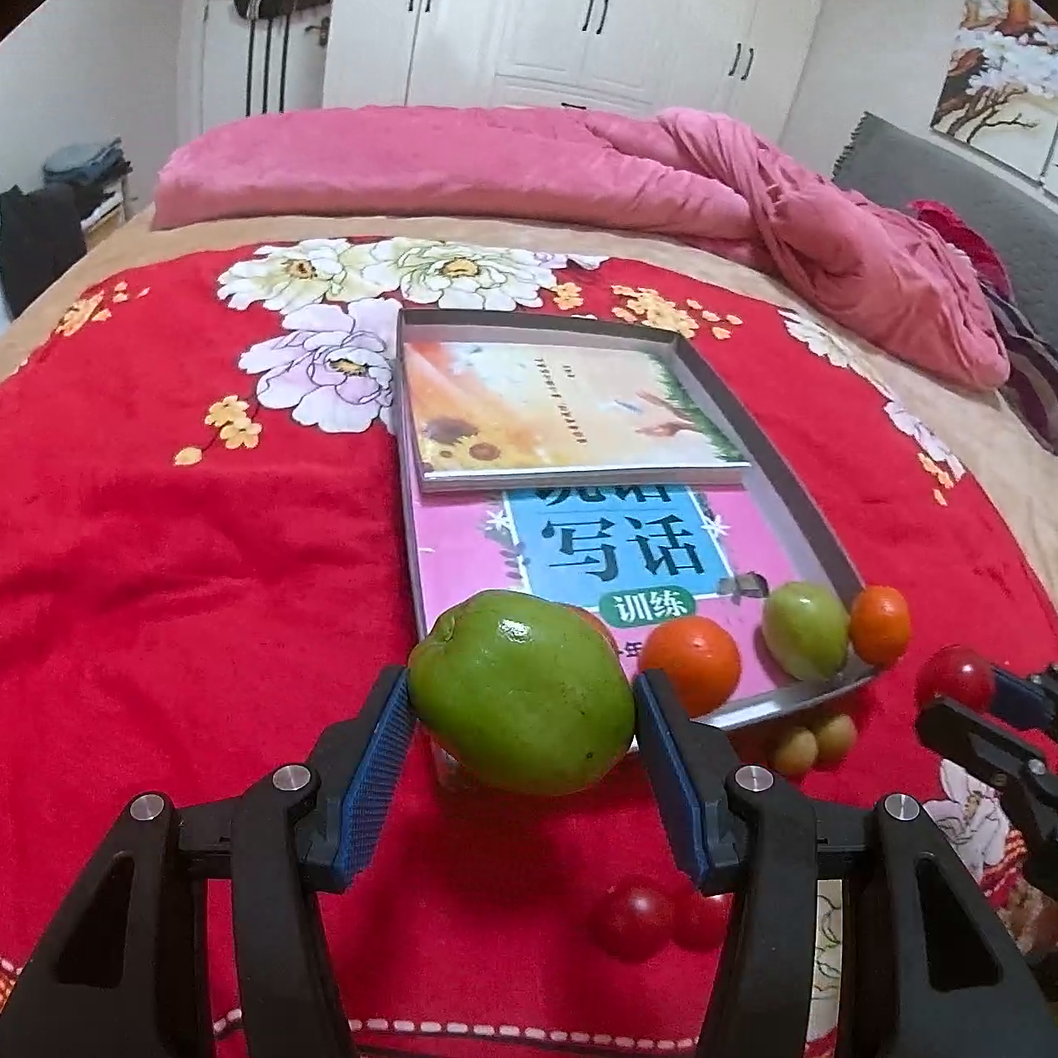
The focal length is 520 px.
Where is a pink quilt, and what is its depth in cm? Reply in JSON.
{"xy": [685, 174], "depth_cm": 63.4}
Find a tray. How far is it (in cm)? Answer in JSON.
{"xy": [782, 540], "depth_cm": 28.5}
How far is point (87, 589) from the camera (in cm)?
17.8
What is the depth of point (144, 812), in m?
0.057
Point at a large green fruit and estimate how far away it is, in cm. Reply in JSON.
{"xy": [518, 687], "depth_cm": 9.2}
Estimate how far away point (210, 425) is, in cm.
24.4
